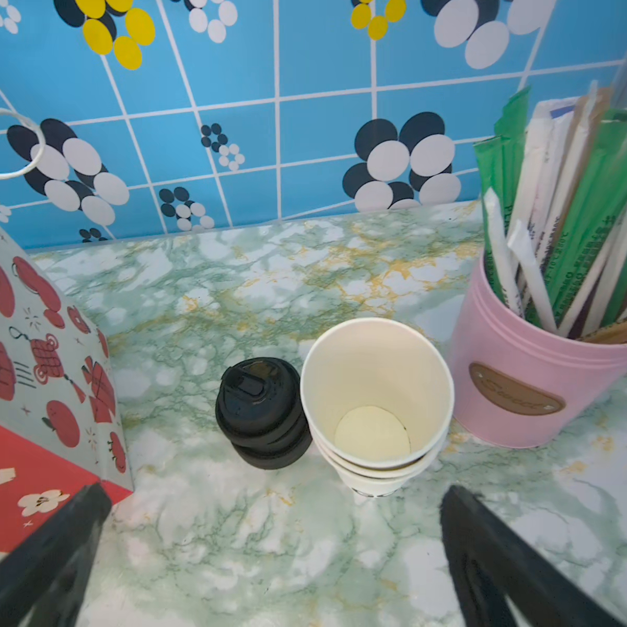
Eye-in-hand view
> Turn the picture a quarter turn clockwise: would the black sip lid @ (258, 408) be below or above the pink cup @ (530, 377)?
above
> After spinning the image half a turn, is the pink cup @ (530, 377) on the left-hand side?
yes
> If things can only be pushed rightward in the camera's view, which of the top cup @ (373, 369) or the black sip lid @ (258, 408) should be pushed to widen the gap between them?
the top cup
